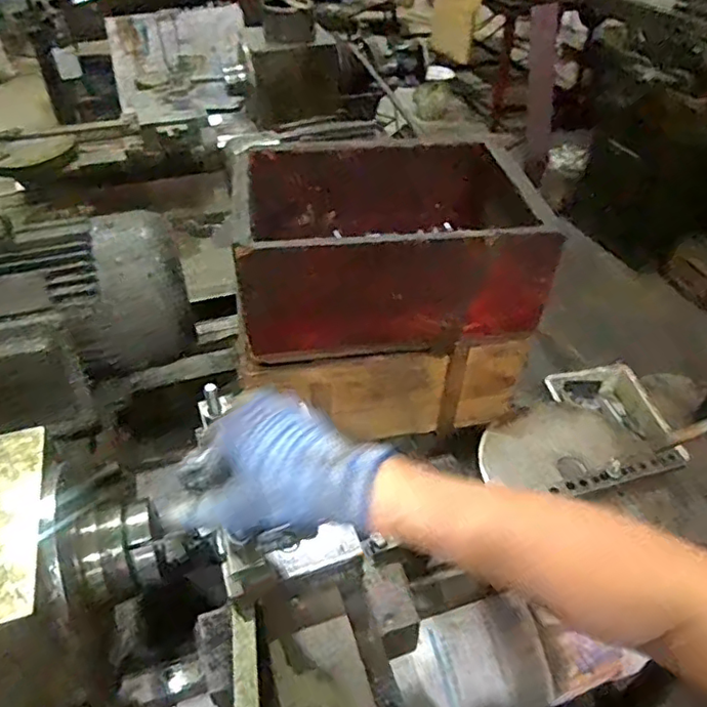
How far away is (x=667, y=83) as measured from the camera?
2106 mm

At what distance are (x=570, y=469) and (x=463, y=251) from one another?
253 millimetres

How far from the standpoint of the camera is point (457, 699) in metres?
0.578

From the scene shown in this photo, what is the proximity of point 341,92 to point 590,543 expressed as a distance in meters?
1.203

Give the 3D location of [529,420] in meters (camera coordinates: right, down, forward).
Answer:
(0.198, 0.076, 0.678)

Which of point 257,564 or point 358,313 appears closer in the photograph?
point 257,564

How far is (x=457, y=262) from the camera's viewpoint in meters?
0.648

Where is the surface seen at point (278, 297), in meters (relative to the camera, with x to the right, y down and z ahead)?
(-0.080, -0.059, 0.638)

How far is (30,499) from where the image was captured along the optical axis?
421 millimetres

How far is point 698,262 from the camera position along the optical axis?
7.520ft

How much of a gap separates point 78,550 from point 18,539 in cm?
5.0

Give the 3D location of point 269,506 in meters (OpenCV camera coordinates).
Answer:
(-0.052, 0.095, 0.373)

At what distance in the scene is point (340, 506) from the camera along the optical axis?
364 millimetres

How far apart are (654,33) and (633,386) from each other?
1.933 meters

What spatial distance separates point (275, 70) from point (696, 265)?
6.076ft

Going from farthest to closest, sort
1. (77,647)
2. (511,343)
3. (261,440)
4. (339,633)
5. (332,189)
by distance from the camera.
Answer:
1. (332,189)
2. (511,343)
3. (339,633)
4. (77,647)
5. (261,440)

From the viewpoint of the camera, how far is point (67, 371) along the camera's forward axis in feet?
2.116

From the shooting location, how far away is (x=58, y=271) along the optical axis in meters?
0.658

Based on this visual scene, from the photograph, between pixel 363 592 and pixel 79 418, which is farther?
pixel 79 418

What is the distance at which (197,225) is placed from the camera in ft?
4.089

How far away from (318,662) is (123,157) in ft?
3.592

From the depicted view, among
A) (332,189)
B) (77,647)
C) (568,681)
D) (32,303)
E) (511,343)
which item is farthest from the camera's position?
(332,189)

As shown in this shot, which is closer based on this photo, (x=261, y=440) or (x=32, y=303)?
(x=261, y=440)
